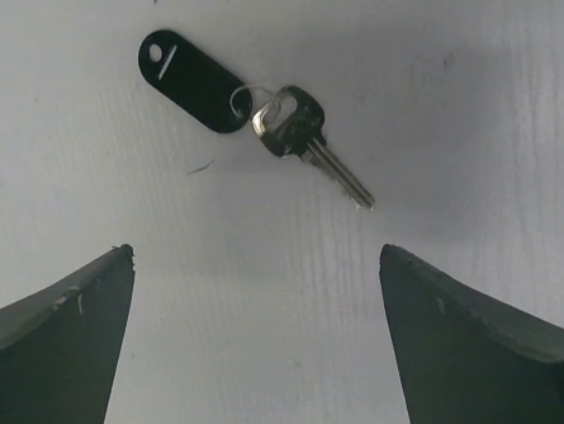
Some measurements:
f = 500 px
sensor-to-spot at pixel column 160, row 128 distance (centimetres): 19.2
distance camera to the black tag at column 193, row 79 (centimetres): 17.9
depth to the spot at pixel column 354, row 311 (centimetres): 19.7
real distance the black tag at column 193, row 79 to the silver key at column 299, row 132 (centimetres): 4.4
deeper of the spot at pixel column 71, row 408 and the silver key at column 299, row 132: silver key at column 299, row 132
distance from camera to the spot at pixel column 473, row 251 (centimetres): 17.8
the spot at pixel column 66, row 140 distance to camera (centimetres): 20.6
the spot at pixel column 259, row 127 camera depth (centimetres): 18.0
